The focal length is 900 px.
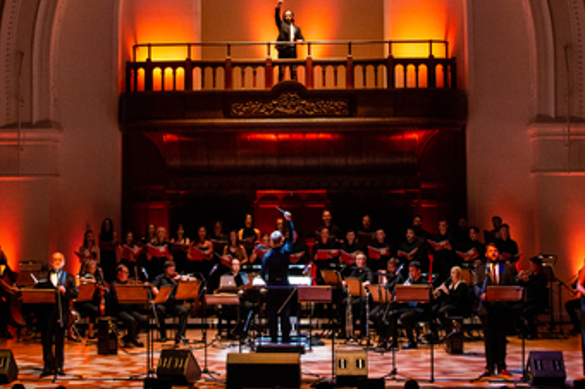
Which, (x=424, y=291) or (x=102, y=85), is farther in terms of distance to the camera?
(x=102, y=85)

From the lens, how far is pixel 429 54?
18055 mm

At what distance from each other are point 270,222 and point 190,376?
786cm

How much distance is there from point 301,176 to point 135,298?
21.9 feet

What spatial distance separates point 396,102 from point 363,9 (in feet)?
10.5

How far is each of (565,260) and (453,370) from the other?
225 inches

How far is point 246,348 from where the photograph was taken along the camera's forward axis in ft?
44.0

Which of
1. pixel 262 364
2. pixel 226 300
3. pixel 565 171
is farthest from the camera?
pixel 565 171

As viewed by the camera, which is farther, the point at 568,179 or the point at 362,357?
the point at 568,179

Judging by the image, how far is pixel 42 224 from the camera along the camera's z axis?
54.0 feet

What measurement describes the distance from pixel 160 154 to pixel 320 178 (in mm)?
3230

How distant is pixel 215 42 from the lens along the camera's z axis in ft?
63.7

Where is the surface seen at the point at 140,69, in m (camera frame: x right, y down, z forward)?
(-3.07, -2.51, 17.89)

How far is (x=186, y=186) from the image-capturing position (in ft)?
58.4

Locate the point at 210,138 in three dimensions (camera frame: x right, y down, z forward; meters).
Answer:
(-1.63, -1.12, 17.82)

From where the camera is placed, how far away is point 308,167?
17.9 meters

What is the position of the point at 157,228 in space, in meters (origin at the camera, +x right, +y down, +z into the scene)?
(-2.57, 0.63, 17.03)

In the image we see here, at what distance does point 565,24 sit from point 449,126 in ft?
9.17

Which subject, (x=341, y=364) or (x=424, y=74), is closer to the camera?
(x=341, y=364)

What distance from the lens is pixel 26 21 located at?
16587mm

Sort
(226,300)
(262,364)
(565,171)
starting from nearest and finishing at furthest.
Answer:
1. (262,364)
2. (226,300)
3. (565,171)

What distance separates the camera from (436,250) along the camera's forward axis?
15.5 metres

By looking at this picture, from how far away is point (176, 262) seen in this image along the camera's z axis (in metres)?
16.7
